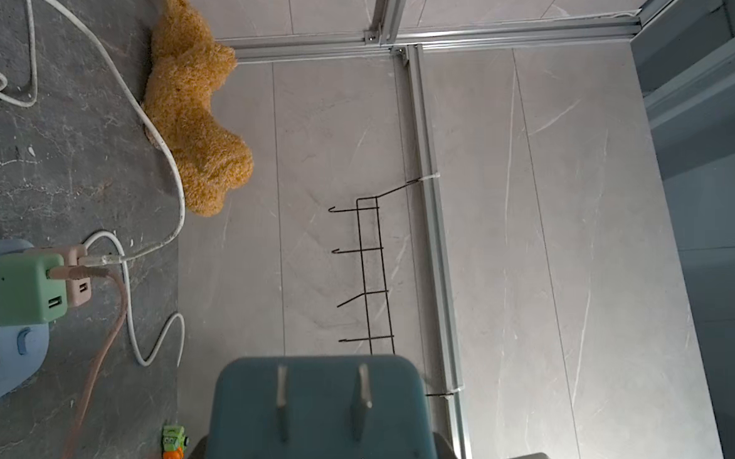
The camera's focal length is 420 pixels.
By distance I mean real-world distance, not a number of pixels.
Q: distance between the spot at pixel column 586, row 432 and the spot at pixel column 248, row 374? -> 859 mm
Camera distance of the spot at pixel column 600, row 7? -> 876 mm
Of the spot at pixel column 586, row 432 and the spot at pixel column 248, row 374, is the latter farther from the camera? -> no
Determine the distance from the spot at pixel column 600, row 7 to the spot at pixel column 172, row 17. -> 800 mm
